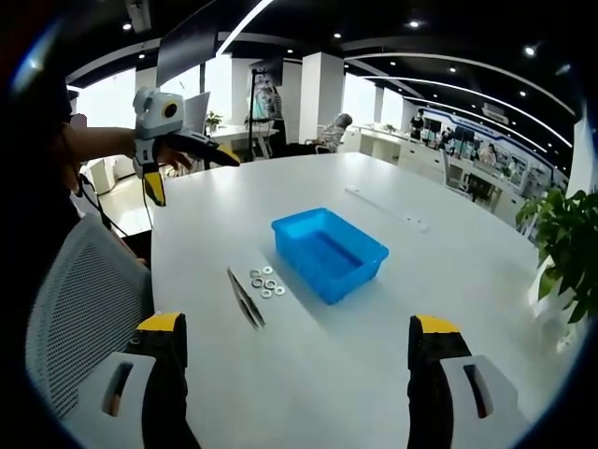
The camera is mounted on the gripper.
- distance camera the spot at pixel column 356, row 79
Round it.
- Approximately 4.0 m.
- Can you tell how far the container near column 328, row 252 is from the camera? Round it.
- Around 0.4 m.
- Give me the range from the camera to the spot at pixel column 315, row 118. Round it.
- Roughly 3.8 m.
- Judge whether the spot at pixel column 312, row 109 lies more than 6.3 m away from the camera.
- Nope.
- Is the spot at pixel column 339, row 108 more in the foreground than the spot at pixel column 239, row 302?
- Nope.
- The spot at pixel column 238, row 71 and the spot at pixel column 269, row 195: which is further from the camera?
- The spot at pixel column 238, row 71 lies farther out.
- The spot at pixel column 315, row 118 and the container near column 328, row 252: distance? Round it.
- 4.2 m or so.
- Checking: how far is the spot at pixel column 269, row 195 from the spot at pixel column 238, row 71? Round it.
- Around 4.2 m, point to point.
